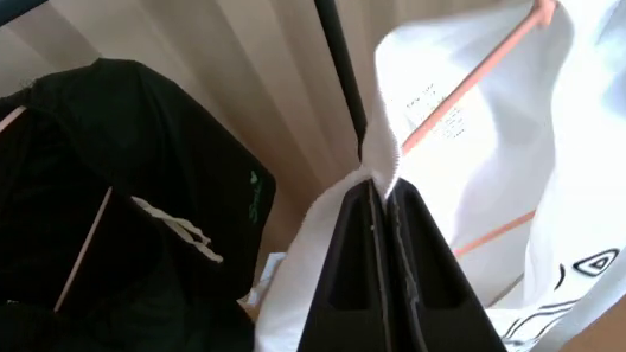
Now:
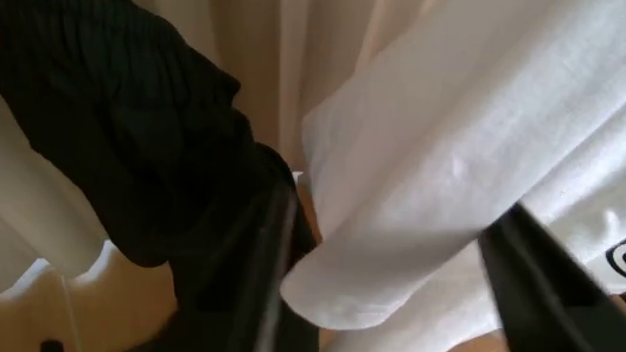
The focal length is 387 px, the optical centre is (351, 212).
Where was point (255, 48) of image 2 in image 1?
[259, 113]
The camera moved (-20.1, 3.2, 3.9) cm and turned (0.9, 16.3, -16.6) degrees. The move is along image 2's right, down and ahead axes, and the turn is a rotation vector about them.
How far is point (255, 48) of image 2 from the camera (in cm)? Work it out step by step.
Same point in image 1: (259, 113)
Lens distortion: small
Corrected for the turn = (259, 113) rotated by (-0.9, -16.3, 16.6) degrees = (170, 68)
Disparity in x = 170 − 255 = -85 px
Pixels from centre = 170 − 351 = -181 px
Depth = (focal length × move right − pixels from centre × move ahead) ÷ disparity = (387 × (-20.1) − (-181) × 3.9) ÷ (-85) = (-7778.7 − (-705.9)) ÷ (-85) = -7072.8 ÷ (-85) = 83.2 cm
